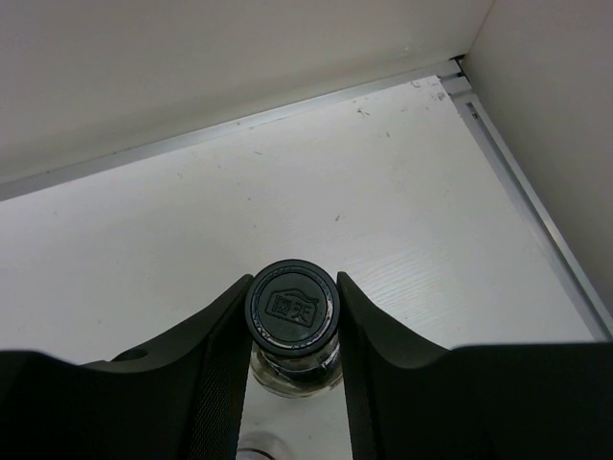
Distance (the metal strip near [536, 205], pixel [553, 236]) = 3.8 cm
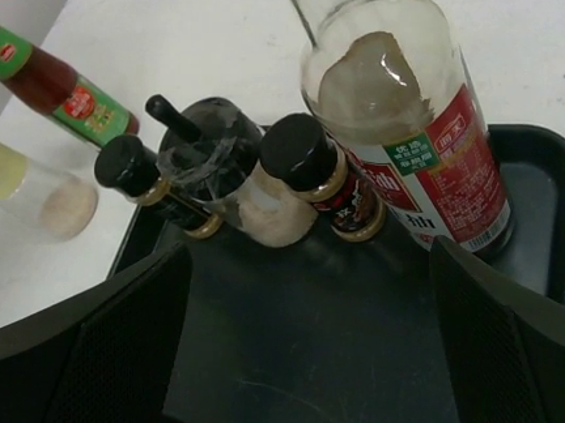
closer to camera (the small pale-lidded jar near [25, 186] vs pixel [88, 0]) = The small pale-lidded jar near [25, 186]
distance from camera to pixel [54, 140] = 61.6 cm
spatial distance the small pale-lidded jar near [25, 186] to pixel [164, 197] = 16.6 cm
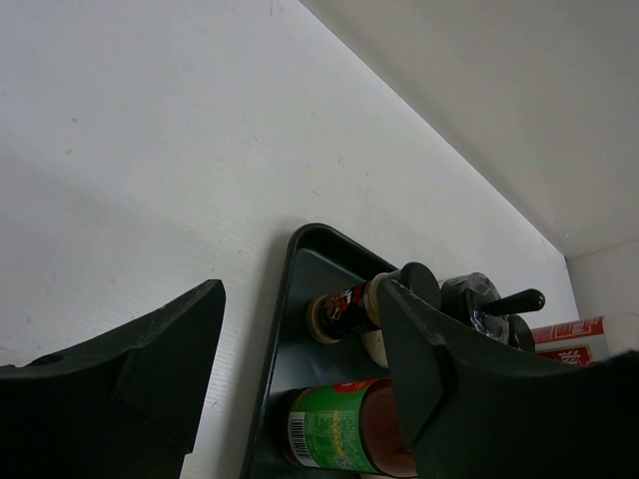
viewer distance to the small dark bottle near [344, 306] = 28.9 cm
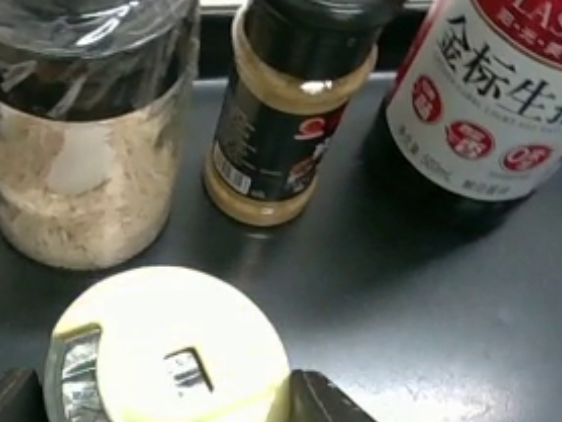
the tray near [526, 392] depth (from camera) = 27.4 cm
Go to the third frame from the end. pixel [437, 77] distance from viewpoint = 17.8 cm
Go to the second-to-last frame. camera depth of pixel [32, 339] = 19.9 cm
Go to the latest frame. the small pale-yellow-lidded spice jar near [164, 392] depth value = 13.5 cm
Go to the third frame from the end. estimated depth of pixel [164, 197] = 37.8 cm
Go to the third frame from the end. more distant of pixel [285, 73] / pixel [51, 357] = Pixel [285, 73]
